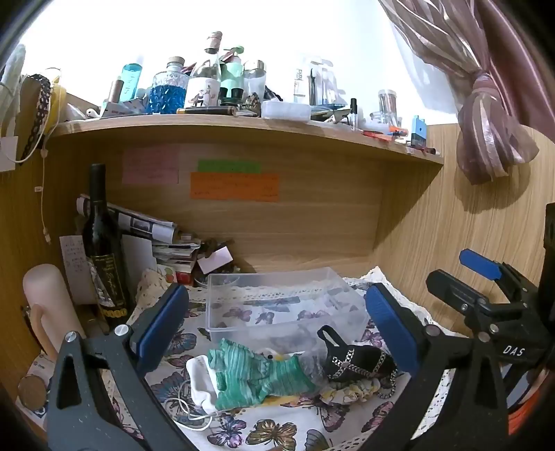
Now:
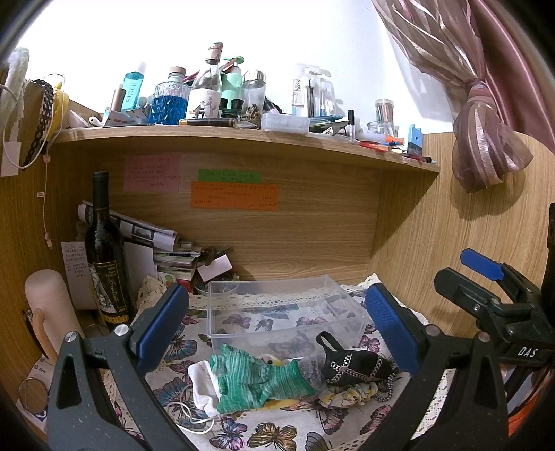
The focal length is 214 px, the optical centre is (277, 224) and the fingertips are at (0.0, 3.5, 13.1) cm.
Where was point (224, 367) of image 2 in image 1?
[222, 362]
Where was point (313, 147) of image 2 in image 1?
[314, 136]
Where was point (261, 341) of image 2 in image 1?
[261, 335]
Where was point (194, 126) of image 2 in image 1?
[193, 115]
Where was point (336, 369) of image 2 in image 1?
[338, 365]
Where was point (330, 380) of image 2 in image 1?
[332, 375]
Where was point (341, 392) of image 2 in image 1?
[343, 388]
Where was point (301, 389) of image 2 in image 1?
[302, 385]
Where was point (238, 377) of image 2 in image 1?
[237, 373]
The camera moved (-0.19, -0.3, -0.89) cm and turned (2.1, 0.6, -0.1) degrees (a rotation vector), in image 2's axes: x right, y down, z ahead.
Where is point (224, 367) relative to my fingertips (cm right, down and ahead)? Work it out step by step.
Match in image 1: (222, 362)
Lens distortion: too large to triangulate
Estimated depth ≈ 19.4 cm
Right of the camera ≈ -5.9 cm
Down from the camera ≈ 16.0 cm
Offset = (right, down, depth) - fingertips = (-5.9, 16.0, 19.4) - (0.0, 3.5, 13.1) = (-5.9, 12.5, 6.3) cm
Between the fingers? no
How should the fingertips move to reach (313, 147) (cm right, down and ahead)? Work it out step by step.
Match in image 1: (314, 136)
Lens distortion: small
Corrected for the turn = (314, 136) rotated by (-2.1, -0.6, 0.1) degrees = (311, 145)
Parallax in x = 311 - 313 = -2 px, too small to triangulate
Estimated depth ≈ 30.3 cm
Right of the camera ≈ 5.4 cm
Down from the camera ≈ -11.5 cm
Offset = (right, down, depth) - fingertips = (5.4, -11.5, 30.3) - (0.0, 3.5, 13.1) = (5.4, -15.0, 17.2) cm
Between the fingers? no
